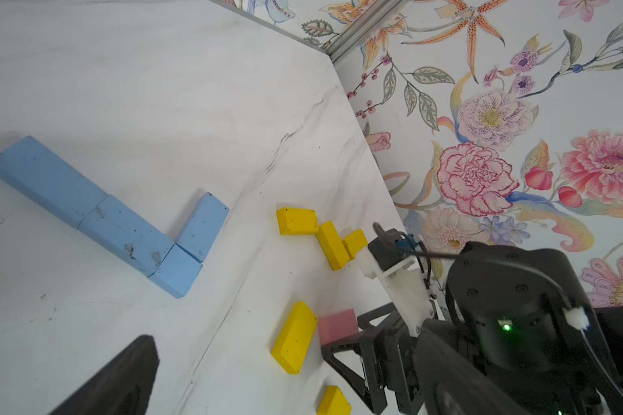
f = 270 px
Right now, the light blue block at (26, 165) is two hundred four millimetres from the gripper tips.
